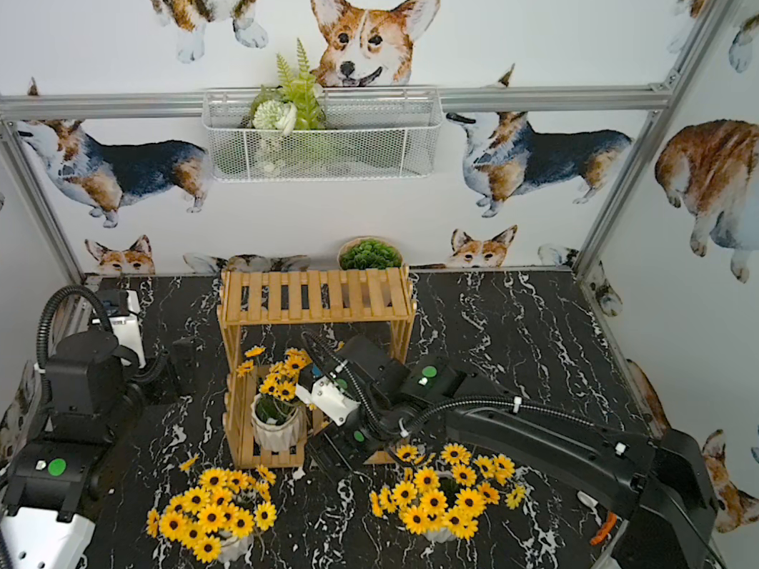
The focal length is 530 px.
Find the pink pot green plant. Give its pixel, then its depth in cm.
(361, 252), 111.1 cm
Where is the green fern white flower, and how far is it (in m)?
(288, 106), 0.828 m
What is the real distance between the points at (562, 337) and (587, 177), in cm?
33.4
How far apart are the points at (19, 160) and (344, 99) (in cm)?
61.4
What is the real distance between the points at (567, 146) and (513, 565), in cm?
77.5
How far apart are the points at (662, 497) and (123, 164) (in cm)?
100.6
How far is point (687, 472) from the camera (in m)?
0.454
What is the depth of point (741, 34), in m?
0.826
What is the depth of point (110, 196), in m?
1.111
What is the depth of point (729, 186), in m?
0.862
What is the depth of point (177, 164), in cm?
105.5
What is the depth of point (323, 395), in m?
0.734
